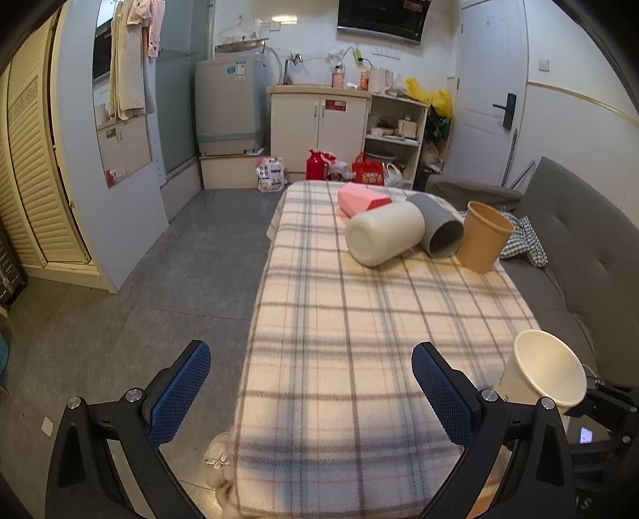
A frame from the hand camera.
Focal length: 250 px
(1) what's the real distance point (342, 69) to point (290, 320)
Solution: Roughly 7.2 feet
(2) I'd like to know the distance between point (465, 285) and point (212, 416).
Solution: Roughly 2.3 feet
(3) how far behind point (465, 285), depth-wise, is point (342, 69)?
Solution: Roughly 4.0 feet
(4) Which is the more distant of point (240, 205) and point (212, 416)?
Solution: Point (240, 205)
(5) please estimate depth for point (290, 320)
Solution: Roughly 0.8 feet
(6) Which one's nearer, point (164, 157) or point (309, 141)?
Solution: Point (164, 157)
